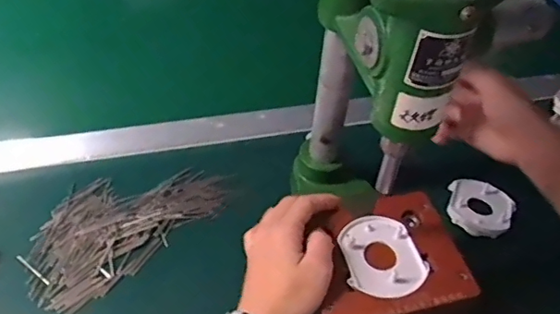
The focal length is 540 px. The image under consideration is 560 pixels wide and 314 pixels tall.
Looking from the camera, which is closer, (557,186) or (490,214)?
(557,186)

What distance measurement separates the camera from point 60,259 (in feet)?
1.545

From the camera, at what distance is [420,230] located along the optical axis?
17.25 inches

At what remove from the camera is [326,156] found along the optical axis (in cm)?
49.9

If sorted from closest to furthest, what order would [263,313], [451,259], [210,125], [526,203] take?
[263,313] < [451,259] < [526,203] < [210,125]

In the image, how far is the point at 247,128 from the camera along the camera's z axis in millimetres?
604

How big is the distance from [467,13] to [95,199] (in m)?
0.381

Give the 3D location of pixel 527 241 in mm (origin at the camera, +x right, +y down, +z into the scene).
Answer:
(239, 82, 522)

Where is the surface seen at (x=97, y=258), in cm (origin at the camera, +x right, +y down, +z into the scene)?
(-15.9, 8.8, 47.2)

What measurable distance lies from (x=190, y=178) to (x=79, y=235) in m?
0.116

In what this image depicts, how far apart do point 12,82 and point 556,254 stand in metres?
1.573

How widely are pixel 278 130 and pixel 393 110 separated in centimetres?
29.2

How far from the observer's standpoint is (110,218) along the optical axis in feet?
1.639

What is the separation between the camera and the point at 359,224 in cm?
43.6

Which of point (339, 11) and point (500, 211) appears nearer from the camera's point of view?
point (339, 11)

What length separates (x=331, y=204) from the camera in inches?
17.13

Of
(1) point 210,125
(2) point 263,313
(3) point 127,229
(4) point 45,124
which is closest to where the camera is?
(2) point 263,313

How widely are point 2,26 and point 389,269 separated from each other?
1470mm

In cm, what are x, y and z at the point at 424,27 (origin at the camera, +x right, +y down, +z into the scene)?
(7.2, -6.5, 27.0)

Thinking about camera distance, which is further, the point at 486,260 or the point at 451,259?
the point at 486,260

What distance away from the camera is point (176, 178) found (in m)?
0.535

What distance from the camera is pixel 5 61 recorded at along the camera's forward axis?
1590 mm

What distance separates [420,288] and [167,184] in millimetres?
260
